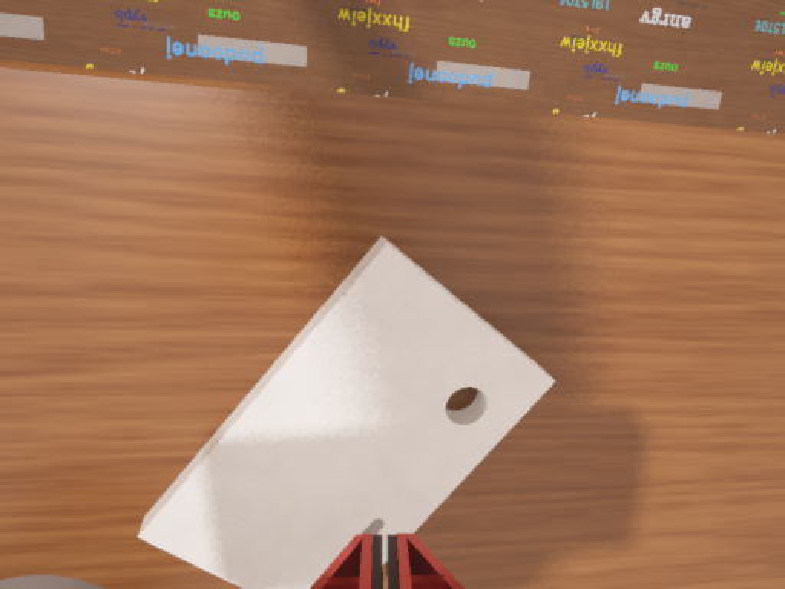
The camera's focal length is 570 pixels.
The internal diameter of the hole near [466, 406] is 1.5 centimeters.
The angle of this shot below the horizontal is 69°.
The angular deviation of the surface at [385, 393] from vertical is 90°.
